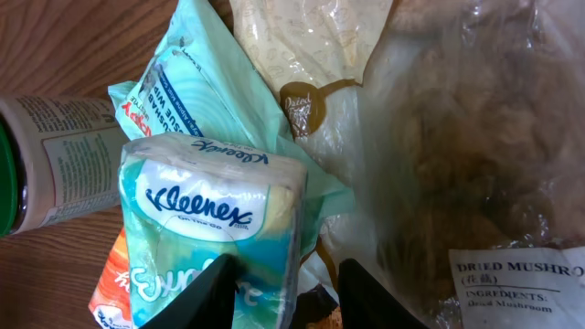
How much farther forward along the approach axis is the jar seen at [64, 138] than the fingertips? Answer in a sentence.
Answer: The forward offset of the jar from the gripper's fingertips along the tool axis is 0.054 m.
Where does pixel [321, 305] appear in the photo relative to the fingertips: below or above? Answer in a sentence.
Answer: Pixel [321, 305] appears below the fingertips in the photo.
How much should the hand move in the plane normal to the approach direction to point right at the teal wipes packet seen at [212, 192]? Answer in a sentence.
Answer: Pointing the fingers straight at the teal wipes packet seen at [212, 192] calls for a shift of 0.022 m to the left and 0.029 m up.
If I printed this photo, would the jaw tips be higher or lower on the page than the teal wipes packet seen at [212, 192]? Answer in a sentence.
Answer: The jaw tips are lower in the photo.
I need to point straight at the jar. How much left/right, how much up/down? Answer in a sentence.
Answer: Aligning the claw with the jar in the gripper's frame takes 0.103 m to the left and 0.026 m up.
